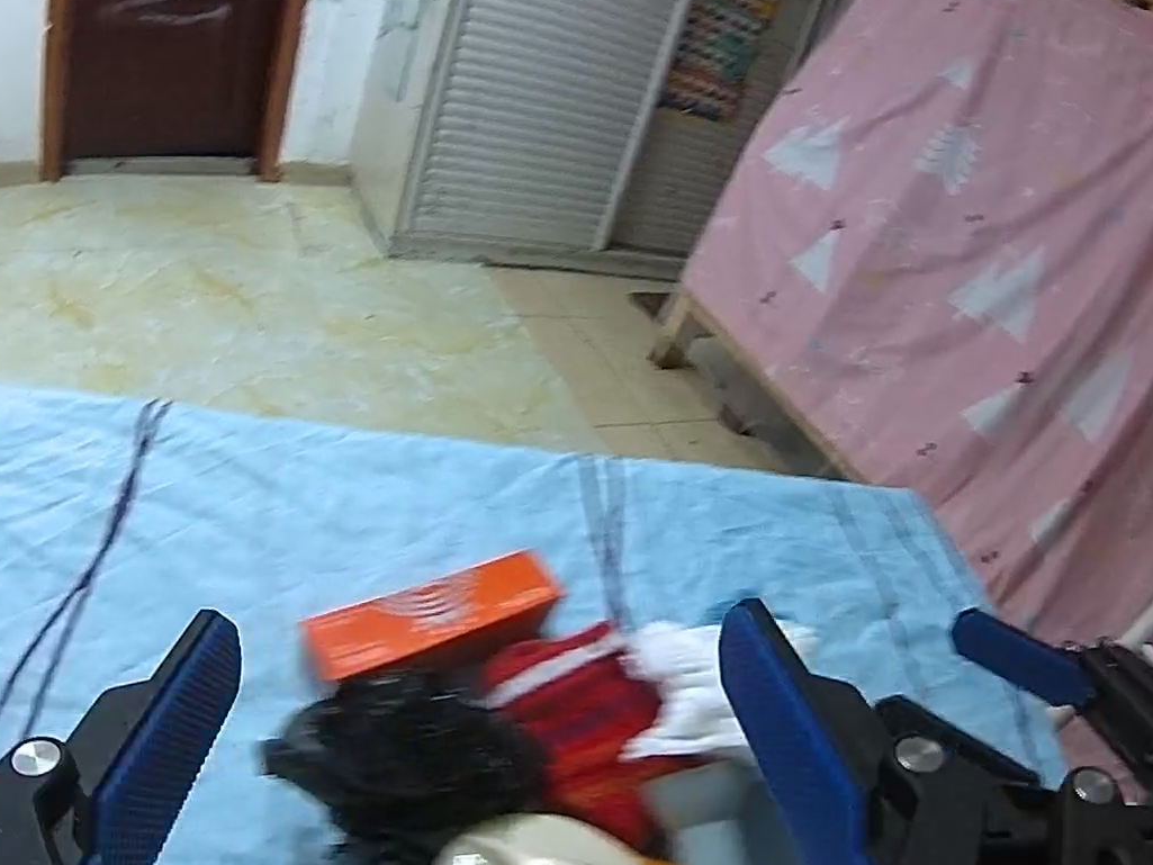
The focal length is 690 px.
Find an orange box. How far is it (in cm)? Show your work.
Location: (455, 620)
Edges: (423, 584), (449, 665)
Apparent size = sqrt((449 - 423)**2 + (665 - 584)**2) = 85 px
Actual size ~ 2.9 cm
Distance from the camera = focal length * actual size / apparent size = 690 * 2.9 / 85 = 23.5 cm
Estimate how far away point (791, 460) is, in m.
1.615
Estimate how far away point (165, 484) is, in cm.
25.7
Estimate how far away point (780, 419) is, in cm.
165.7
